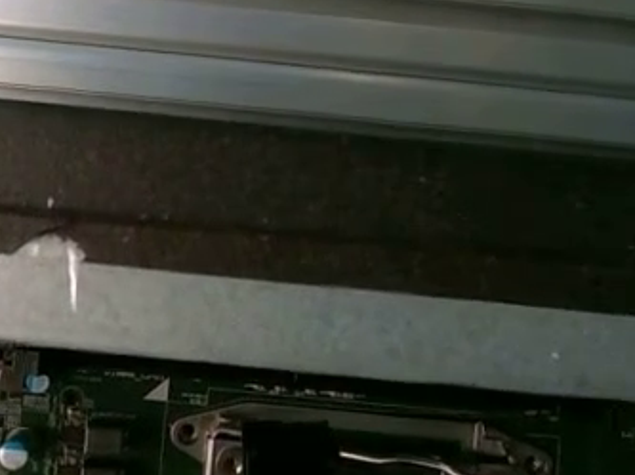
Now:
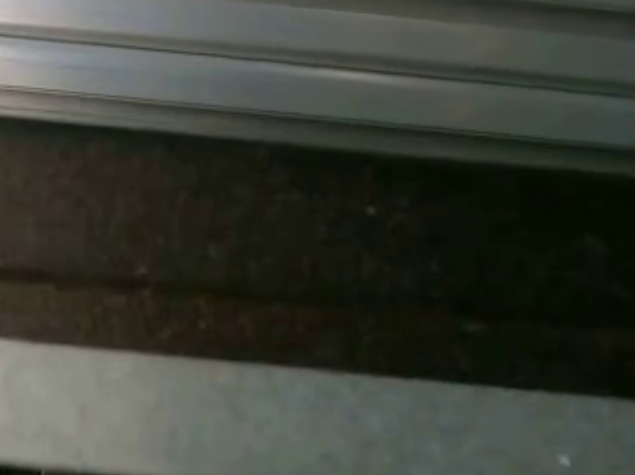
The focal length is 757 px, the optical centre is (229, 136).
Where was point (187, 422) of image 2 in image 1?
[293, 328]
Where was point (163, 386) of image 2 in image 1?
[276, 303]
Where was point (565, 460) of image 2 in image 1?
[555, 355]
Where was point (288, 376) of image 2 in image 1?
[364, 296]
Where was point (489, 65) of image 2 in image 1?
[490, 68]
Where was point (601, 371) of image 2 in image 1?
[581, 292]
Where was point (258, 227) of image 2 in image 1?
[344, 191]
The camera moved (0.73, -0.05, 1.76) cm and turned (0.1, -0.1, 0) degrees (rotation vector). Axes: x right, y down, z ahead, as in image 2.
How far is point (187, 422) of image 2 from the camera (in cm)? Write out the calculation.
Same point in image 1: (293, 328)
Lens distortion: small
Corrected for the turn = (293, 328) rotated by (-0.1, 0.1, 0) degrees = (294, 329)
Disparity in x = 294 - 187 = 107 px
Pixels from centre = 294 - 229 = 65 px
Depth = (focal length * move right - pixels from centre * move ahead) / disparity = (757 * 0.73 - 65 * 1.76) / 107 = (552.61 - 114.4) / 107 = 438.21 / 107 = 4.1 cm
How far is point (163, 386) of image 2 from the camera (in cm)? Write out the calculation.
Same point in image 1: (276, 303)
Lens distortion: small
Corrected for the turn = (276, 303) rotated by (-0.1, 0.1, 0) degrees = (277, 304)
Disparity in x = 277 - 163 = 114 px
Pixels from centre = 277 - 229 = 48 px
Depth = (focal length * move right - pixels from centre * move ahead) / disparity = (757 * 0.73 - 48 * 1.76) / 114 = (552.61 - 84.48) / 114 = 468.13 / 114 = 4.1 cm
